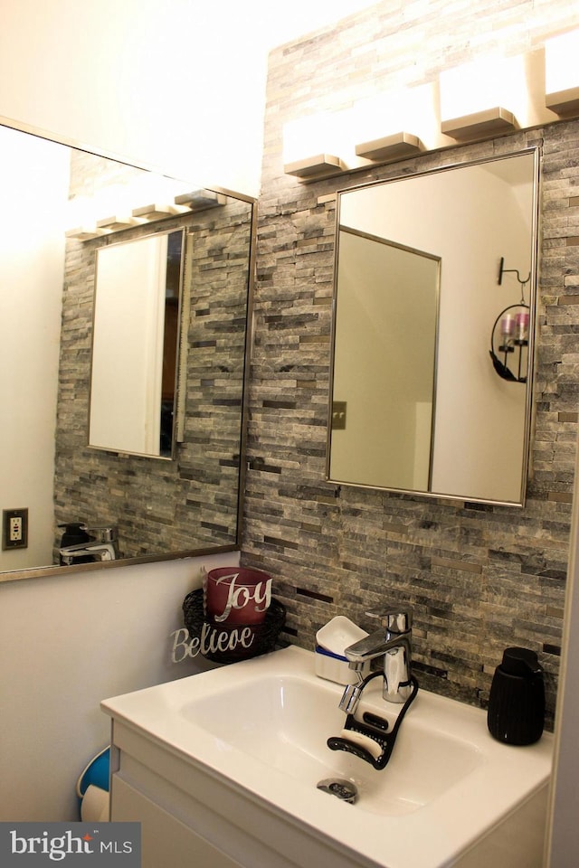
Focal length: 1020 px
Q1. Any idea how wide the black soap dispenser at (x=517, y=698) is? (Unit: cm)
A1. 8.7 centimetres.

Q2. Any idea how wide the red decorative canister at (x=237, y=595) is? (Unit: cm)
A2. 12.7 centimetres.

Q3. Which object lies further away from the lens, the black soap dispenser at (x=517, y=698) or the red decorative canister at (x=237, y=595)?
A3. The red decorative canister.

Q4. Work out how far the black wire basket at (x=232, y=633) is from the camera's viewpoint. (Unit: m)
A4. 1.926 metres.

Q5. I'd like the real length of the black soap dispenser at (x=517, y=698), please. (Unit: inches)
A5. 6.0 inches.

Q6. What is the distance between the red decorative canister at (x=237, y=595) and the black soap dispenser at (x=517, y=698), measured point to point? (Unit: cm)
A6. 56.7 centimetres.

